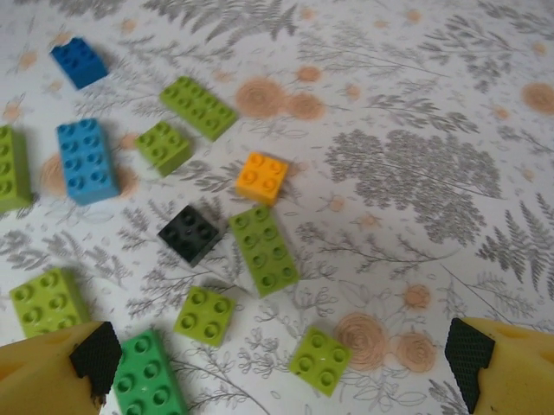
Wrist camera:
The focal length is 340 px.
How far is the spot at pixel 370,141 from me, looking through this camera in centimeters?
I'd estimate 30.2 centimetres.
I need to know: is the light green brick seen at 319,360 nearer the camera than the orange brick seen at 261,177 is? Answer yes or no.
yes
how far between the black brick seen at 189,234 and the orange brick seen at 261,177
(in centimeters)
Looks like 6.9 centimetres.
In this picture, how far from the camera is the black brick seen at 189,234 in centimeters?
Its depth is about 24.0 centimetres.
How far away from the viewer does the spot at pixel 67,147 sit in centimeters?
Its depth is about 25.6 centimetres.
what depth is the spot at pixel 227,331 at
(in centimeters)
It's 23.5 centimetres away.
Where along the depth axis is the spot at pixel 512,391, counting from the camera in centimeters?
Estimated at 7.0 centimetres.
